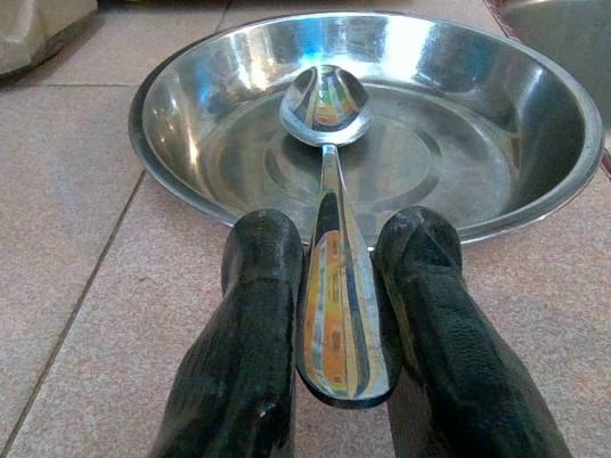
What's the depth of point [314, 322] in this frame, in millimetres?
82 millimetres
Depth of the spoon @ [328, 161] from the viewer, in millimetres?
184 millimetres
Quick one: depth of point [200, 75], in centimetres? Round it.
20 centimetres
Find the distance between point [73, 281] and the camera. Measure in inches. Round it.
6 inches
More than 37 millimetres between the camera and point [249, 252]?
yes
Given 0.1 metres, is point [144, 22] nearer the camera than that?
no
